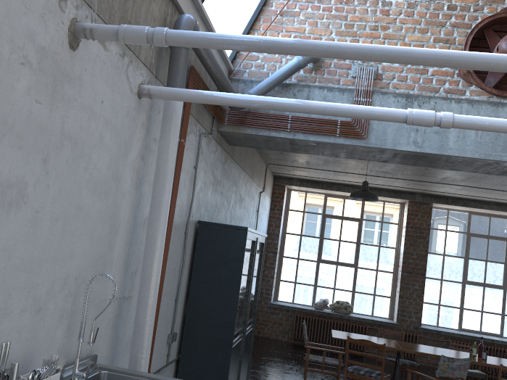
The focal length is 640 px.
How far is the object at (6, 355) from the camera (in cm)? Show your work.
Edges: (9, 340), (2, 370)
Actual span ≈ 13.6 cm
Apparent span = √((9 - 2)² + (370 - 340)²) = 31 px
Depth = focal length × actual span / apparent span = 640 × 13.6 / 31 = 280.8 cm
